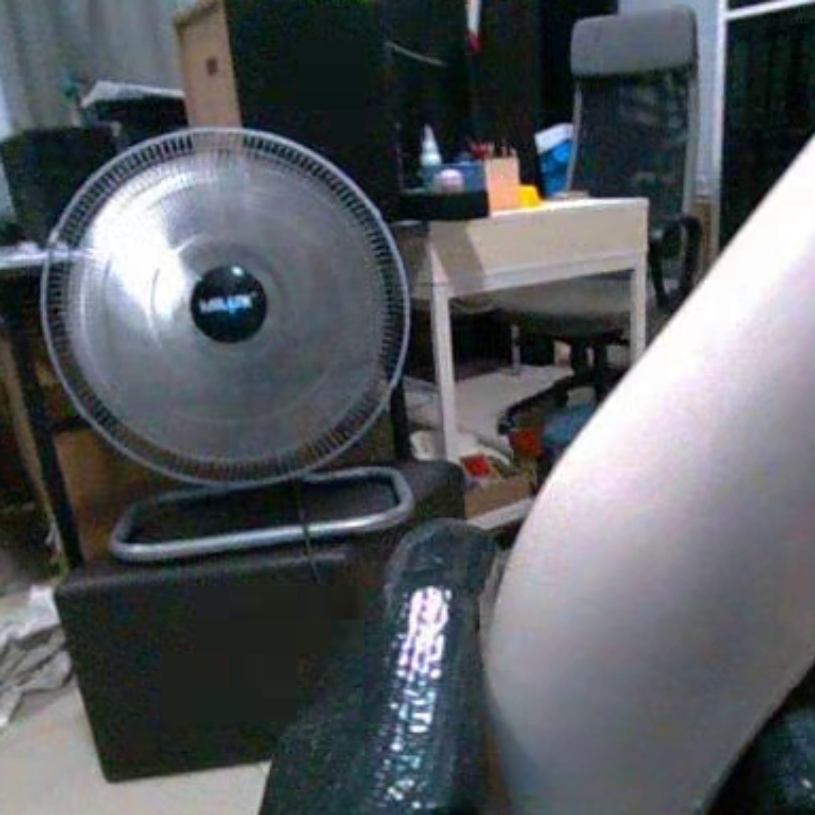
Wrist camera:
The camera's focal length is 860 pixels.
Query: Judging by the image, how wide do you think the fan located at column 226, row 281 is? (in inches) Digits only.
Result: 16.3
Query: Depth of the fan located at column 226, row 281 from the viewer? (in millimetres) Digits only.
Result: 992
